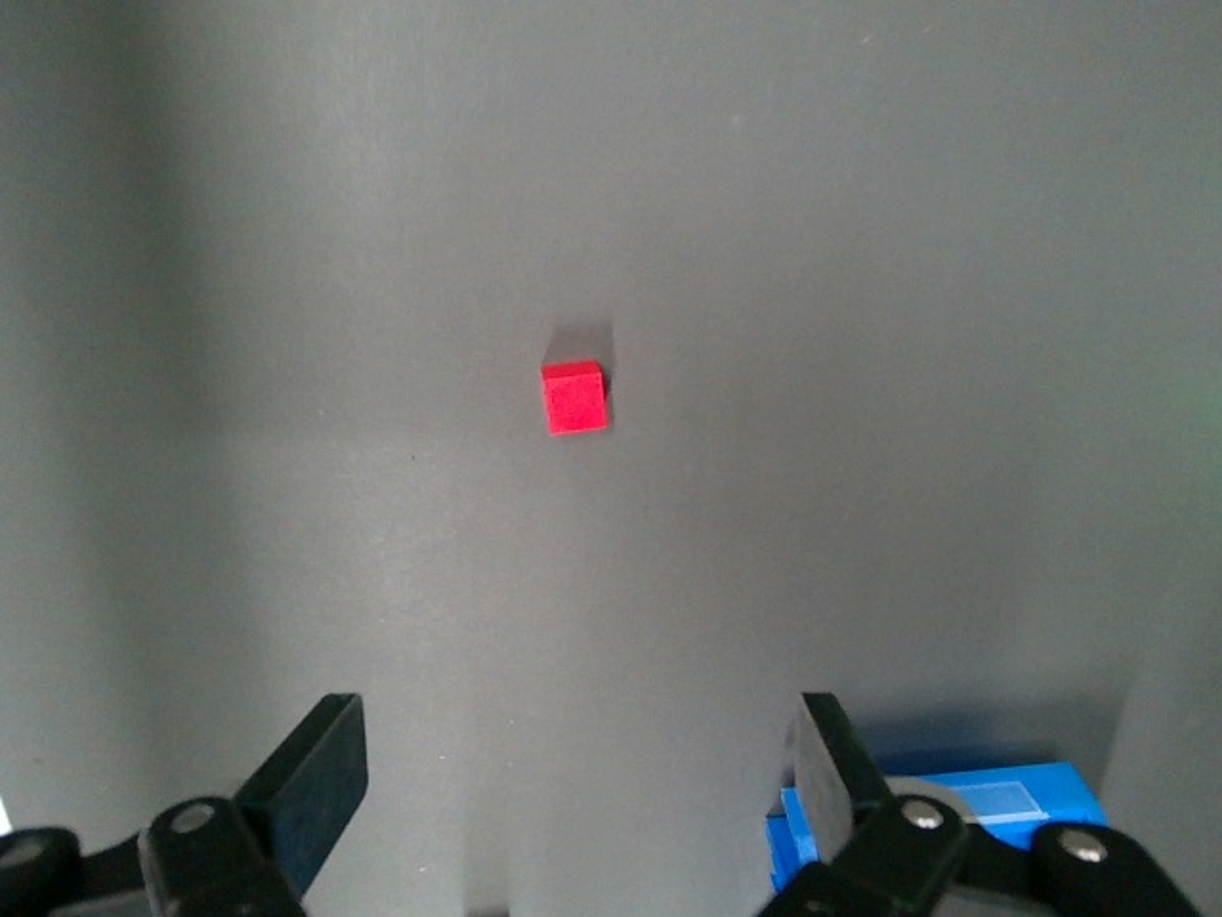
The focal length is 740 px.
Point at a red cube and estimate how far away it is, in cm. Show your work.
Location: (575, 396)
Opposite edges: (571, 364), (579, 432)
Size in pixels = √((579 − 571)² + (432 − 364)²) = 68 px
Physical size ≈ 4.2 cm
Depth = focal length × physical size ÷ size in pixels = 740 × 4.2 ÷ 68 = 45.7 cm
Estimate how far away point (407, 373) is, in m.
0.463
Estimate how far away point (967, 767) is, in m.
0.654
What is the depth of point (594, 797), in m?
0.618
